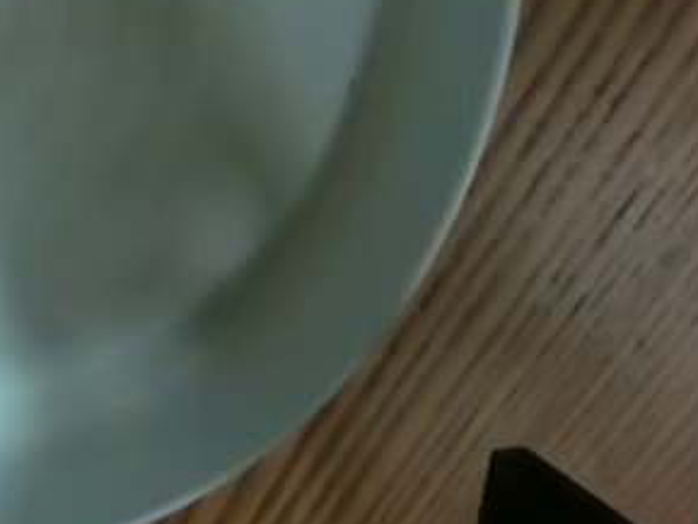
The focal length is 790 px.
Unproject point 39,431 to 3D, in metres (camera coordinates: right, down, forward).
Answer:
(-0.055, 0.030, 0.136)

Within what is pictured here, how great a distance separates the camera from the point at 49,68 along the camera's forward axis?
109mm

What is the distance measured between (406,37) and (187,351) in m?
0.062

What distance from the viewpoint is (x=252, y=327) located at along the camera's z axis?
0.426 ft

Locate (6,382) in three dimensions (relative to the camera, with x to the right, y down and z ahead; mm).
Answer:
(-60, 21, 131)

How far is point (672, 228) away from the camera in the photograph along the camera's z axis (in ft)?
0.445

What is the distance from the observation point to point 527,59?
0.120 meters

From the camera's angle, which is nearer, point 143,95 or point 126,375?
point 143,95

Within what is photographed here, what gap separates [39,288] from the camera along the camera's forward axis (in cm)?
12.4

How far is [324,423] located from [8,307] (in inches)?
2.32

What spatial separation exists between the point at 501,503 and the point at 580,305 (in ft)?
0.175

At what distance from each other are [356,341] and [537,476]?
4.3 cm

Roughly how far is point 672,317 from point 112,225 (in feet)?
0.312

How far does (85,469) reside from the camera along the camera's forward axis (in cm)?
13.3

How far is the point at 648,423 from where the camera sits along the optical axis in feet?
0.500

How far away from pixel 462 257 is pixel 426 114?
0.087ft

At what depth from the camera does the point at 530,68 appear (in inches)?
4.74

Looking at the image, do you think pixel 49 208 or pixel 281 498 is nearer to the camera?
pixel 49 208

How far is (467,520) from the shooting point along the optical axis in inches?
6.18

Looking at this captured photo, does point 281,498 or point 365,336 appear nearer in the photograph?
point 365,336

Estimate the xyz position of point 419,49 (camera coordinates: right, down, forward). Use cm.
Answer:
(1.0, -3.1, 11.5)
